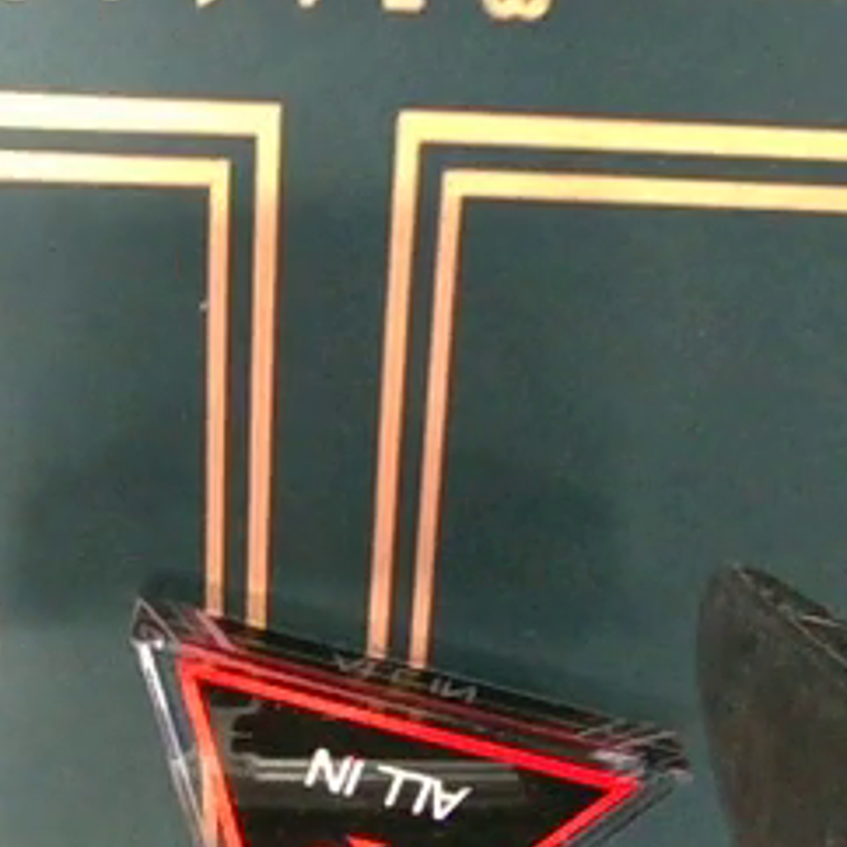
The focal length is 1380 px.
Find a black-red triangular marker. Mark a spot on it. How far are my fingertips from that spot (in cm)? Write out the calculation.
Where the fingertips would meet: at (343, 589), depth: about 14.9 cm
Black-red triangular marker: at (383, 806), depth: about 17.0 cm
Ahead = object depth - fingertip depth = 17.0 - 14.9 = 2.1 cm
Right of the fingertips: about 0.4 cm
Down from the fingertips: about 2.9 cm
Total distance = sqrt(ahead^2 + right^2 + down^2) = sqrt(2.1^2 + 0.4^2 + 2.9^2) = 3.6 cm
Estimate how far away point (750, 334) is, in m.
0.158
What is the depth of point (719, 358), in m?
0.159
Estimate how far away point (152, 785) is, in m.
0.176
